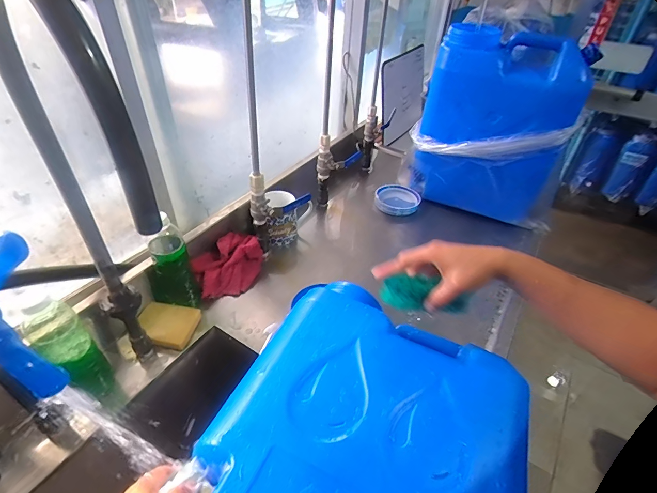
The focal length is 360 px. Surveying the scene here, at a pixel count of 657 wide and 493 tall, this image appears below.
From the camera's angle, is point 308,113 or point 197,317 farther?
point 308,113

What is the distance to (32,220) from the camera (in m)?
0.595

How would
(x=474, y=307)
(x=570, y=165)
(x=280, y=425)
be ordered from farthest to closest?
(x=570, y=165) > (x=474, y=307) > (x=280, y=425)

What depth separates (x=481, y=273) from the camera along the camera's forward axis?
1.438ft

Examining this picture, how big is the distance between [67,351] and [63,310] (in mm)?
65

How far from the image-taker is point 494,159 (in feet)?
2.805

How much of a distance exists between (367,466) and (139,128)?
62.0 centimetres

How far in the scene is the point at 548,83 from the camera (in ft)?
2.456

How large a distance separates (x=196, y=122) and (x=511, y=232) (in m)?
0.801

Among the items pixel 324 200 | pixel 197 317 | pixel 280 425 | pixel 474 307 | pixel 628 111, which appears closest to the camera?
pixel 280 425

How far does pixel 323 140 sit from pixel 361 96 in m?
0.402

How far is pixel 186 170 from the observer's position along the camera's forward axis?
770 mm

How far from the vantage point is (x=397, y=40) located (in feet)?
3.896

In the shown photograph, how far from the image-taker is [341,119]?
3.916 feet

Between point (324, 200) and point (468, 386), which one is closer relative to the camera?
point (468, 386)

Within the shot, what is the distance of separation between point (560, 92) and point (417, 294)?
0.608 meters

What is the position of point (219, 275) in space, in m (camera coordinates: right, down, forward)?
(-0.218, 0.058, 0.730)

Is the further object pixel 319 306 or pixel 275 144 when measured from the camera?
pixel 275 144

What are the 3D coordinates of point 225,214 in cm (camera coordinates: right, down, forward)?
(-21.9, -6.9, 77.4)

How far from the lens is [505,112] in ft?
2.646

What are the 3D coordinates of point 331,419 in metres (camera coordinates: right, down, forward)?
(0.004, 0.180, 0.379)

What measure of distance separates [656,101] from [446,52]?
1.237 m

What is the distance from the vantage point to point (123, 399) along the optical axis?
628 mm
